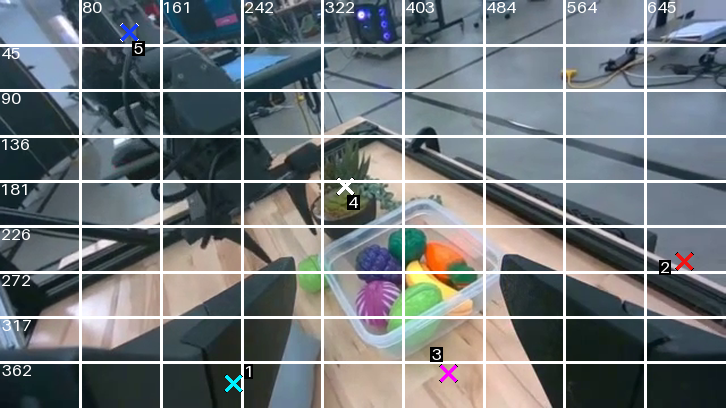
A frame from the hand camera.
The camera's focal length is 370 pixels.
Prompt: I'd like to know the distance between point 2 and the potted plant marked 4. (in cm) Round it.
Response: 140 centimeters.

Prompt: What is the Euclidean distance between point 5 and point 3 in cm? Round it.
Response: 50 centimeters.

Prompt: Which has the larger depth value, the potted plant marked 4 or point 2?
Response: Point 2.

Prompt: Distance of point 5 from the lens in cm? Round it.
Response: 40 centimeters.

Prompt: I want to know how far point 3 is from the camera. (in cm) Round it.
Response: 36 centimeters.

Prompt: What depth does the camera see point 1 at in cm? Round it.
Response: 7 centimeters.

